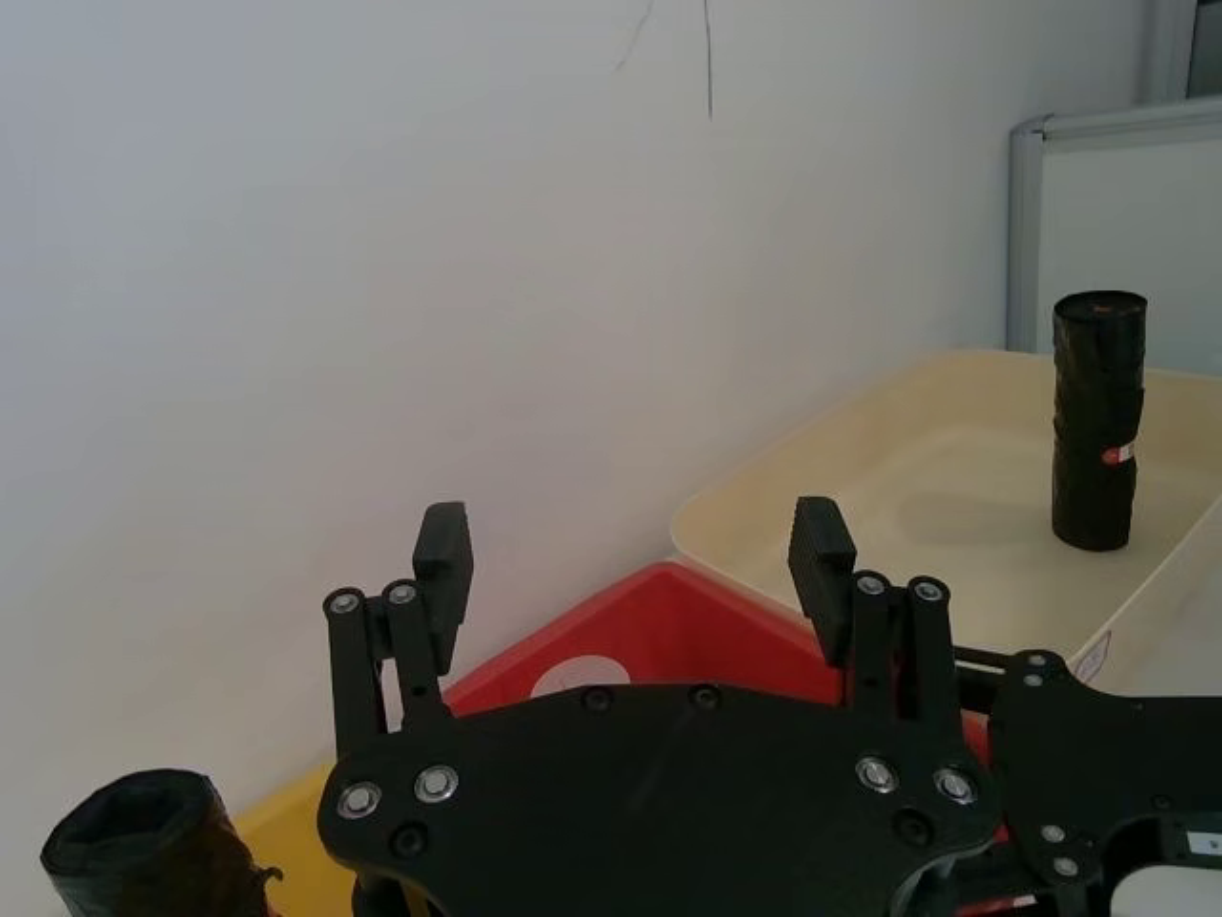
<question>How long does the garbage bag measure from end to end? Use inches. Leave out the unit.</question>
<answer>6.4</answer>
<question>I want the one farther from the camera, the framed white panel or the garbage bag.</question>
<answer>framed white panel</answer>
